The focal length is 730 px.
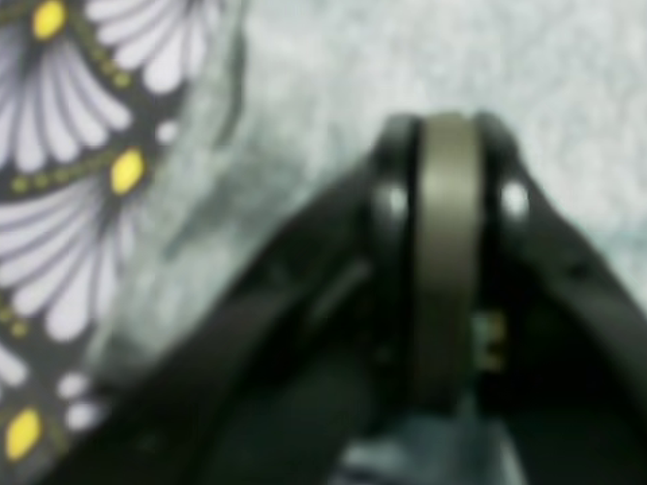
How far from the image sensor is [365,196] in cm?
9.8

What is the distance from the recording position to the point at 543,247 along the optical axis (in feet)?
0.295

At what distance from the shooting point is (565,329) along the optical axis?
0.262ft

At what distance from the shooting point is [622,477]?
67 millimetres

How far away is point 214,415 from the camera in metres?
0.068

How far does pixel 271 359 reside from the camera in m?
0.078

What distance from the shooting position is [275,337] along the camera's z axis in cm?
7.9

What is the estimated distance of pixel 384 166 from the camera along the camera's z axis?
0.101m
